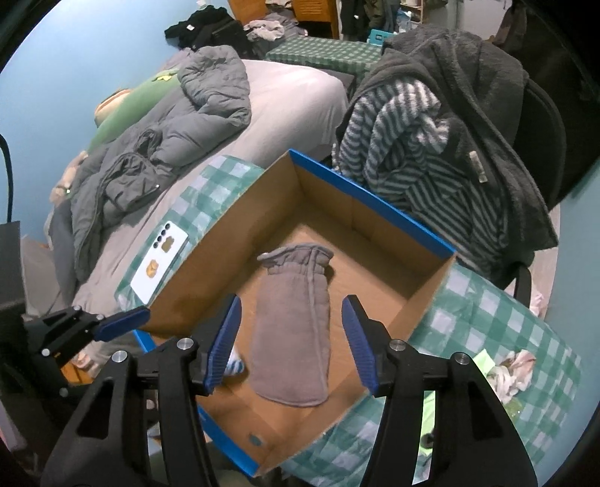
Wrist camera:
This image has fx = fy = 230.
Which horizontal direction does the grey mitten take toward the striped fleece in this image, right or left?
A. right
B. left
A

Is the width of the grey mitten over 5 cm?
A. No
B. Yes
B

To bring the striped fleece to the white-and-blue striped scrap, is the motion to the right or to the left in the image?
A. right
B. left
B

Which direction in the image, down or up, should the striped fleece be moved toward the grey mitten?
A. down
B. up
A

